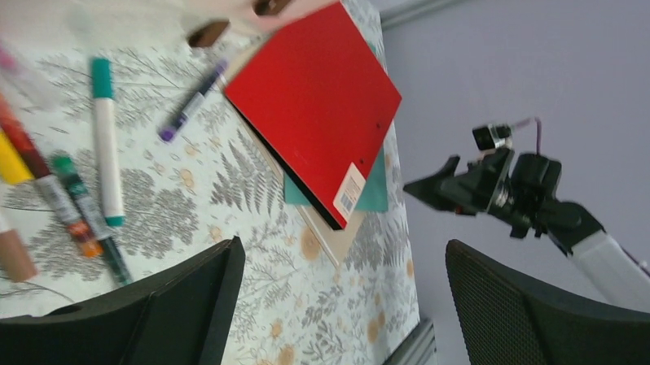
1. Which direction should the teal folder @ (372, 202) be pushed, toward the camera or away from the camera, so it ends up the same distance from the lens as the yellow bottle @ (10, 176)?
toward the camera
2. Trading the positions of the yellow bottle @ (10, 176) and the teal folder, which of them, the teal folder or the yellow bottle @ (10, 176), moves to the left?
the teal folder
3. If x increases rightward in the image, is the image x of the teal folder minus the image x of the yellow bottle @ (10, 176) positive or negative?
positive
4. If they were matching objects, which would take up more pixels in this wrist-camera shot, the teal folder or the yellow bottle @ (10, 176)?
the yellow bottle
